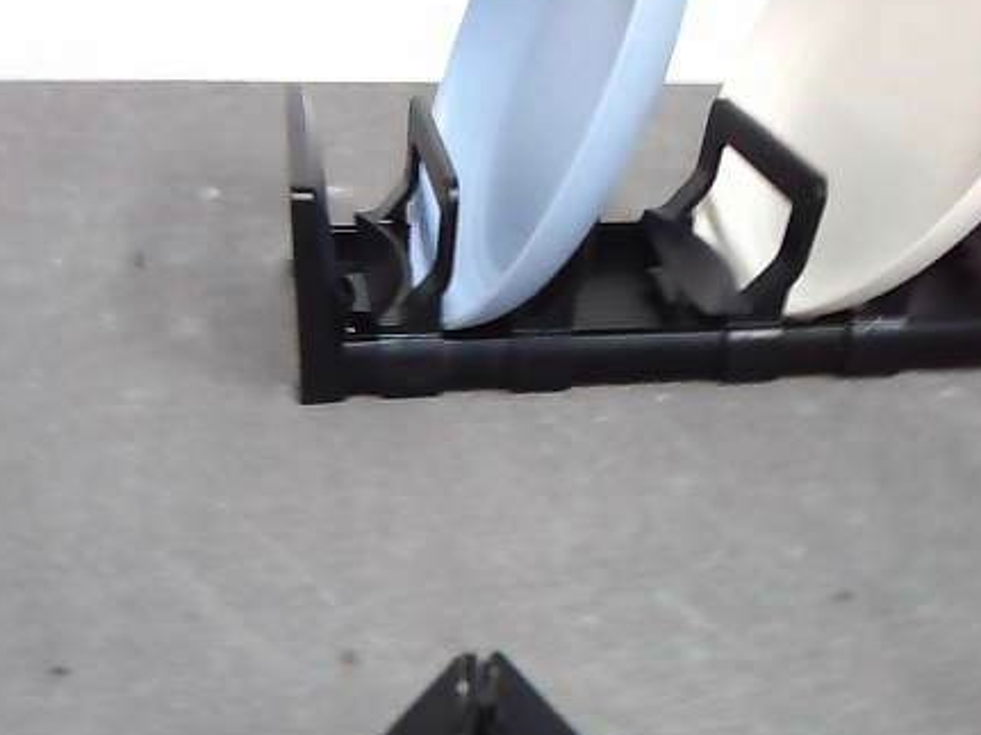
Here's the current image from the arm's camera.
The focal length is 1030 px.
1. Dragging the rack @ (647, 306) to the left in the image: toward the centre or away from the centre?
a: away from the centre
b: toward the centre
b
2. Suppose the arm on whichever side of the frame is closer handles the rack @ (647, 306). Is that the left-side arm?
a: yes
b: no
b
